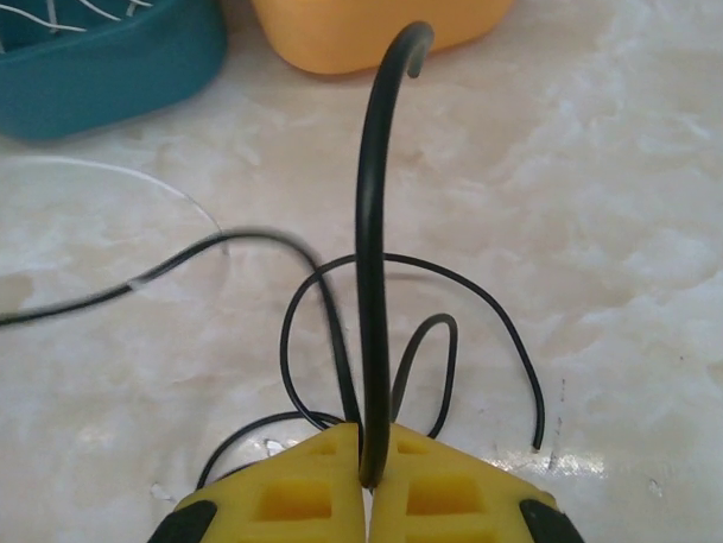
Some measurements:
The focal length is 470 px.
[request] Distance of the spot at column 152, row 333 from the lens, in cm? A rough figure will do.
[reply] 22 cm.
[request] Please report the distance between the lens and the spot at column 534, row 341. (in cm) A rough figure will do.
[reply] 21 cm.
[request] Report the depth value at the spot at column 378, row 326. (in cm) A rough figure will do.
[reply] 6 cm.
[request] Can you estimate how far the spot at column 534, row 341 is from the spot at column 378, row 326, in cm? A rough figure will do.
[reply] 16 cm.
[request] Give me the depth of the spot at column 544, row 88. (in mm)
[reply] 251 mm.
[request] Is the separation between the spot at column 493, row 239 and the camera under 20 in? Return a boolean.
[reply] True
